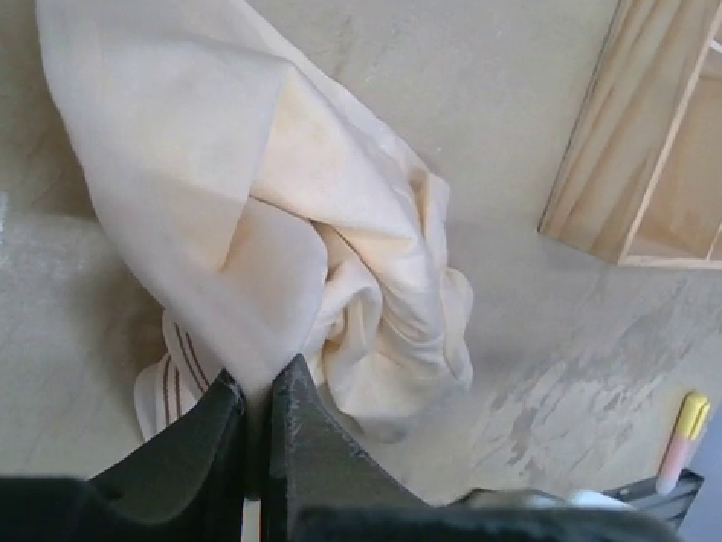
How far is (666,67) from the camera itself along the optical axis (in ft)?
1.074

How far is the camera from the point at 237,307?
148 mm

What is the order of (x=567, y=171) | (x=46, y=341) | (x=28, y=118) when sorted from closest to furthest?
(x=28, y=118) → (x=46, y=341) → (x=567, y=171)

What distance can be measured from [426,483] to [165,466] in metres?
0.347

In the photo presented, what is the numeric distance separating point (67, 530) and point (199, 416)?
70 millimetres

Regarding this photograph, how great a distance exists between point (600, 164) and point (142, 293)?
0.245 metres

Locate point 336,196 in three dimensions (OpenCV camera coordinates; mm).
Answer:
(-7, -22, 189)

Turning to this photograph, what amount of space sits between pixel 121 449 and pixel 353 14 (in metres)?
0.186

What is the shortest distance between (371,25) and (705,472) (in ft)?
2.430

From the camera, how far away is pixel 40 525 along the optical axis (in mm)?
32

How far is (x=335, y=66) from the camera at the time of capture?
0.243 m

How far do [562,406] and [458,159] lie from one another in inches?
10.10

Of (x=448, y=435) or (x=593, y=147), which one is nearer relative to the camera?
(x=593, y=147)

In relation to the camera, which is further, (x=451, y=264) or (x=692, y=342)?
(x=692, y=342)

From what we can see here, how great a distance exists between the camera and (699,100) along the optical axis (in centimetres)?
42.0

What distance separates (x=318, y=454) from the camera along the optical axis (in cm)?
9.0

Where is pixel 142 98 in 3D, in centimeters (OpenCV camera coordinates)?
(-5.2, -4.1, 15.0)

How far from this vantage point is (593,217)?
353 millimetres

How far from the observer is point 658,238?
1.409ft

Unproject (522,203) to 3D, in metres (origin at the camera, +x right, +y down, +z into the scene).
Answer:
(0.085, -0.036, 0.358)

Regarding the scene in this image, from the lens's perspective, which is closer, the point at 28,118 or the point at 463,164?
the point at 28,118

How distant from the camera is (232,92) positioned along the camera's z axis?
0.159 m

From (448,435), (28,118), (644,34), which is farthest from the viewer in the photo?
(448,435)
